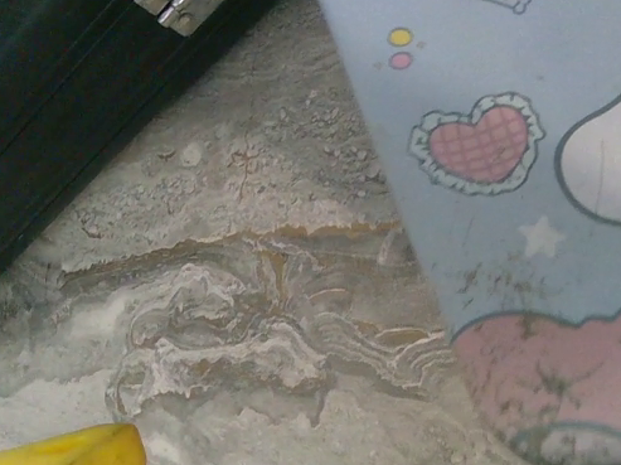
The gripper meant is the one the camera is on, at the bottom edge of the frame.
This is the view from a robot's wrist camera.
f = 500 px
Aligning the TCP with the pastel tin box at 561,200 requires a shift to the right.
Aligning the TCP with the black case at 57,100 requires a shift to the left.
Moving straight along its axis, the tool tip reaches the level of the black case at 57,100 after 10.6 cm.
